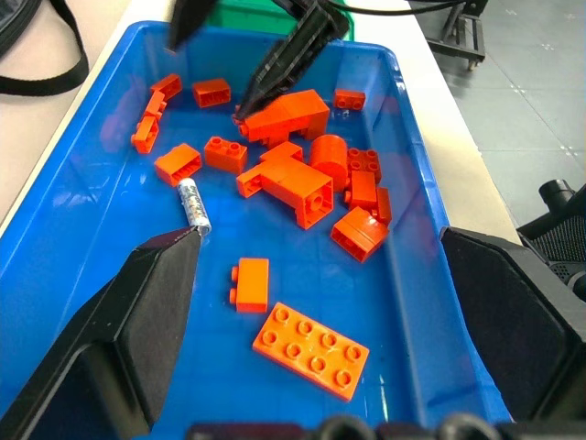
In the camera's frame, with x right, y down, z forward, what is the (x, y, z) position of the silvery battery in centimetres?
[-6.7, -1.3, 24.6]
